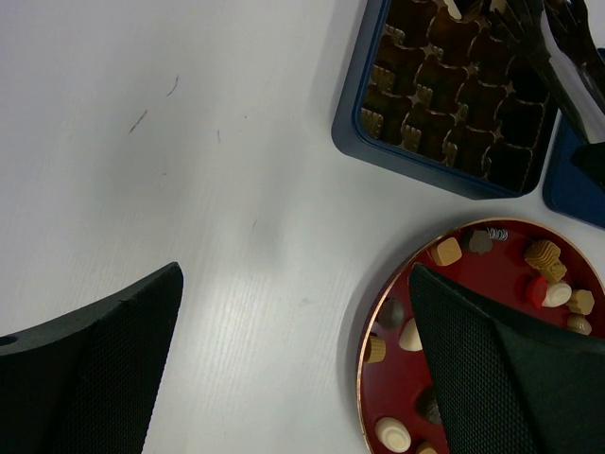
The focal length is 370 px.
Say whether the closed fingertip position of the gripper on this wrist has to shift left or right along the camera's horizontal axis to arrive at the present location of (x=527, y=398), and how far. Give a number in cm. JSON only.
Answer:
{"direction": "right", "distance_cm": 4.9}

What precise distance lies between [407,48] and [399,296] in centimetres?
22.1

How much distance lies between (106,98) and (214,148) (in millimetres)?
93

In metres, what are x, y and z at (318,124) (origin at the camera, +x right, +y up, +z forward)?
(0.013, 0.095, 0.338)

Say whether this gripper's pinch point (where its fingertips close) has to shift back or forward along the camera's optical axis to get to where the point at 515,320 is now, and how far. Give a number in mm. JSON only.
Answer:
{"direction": "back", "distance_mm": 59}

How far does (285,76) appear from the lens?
12.98 inches

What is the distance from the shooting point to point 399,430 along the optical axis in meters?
0.352

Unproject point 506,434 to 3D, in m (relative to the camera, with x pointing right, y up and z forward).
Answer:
(0.046, -0.046, 0.082)

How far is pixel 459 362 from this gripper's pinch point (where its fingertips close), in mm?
68

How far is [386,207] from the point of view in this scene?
1.171 ft

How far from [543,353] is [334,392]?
1.021 feet

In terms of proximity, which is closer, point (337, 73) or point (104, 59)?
point (104, 59)

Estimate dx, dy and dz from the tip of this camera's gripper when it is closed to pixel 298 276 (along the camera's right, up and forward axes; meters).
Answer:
(-0.001, -0.025, 0.190)

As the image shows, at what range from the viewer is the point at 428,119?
1.092 feet

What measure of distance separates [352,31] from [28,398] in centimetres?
36.3

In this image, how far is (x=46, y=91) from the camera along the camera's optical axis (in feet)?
0.939

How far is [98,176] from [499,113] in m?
0.359

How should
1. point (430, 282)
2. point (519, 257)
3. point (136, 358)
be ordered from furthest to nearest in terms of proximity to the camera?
point (519, 257) > point (430, 282) > point (136, 358)

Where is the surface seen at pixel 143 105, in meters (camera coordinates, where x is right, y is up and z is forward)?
(-0.132, 0.102, 0.303)

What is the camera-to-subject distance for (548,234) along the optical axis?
0.375 meters

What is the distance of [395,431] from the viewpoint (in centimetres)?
35.1

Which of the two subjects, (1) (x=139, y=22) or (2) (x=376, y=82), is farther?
(2) (x=376, y=82)

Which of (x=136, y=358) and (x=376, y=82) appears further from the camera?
(x=376, y=82)

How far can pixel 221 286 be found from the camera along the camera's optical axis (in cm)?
32.3

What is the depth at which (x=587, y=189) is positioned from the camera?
0.409 meters

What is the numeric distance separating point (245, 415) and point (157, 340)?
0.246m

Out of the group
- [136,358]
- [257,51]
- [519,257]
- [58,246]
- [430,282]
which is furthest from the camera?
[519,257]
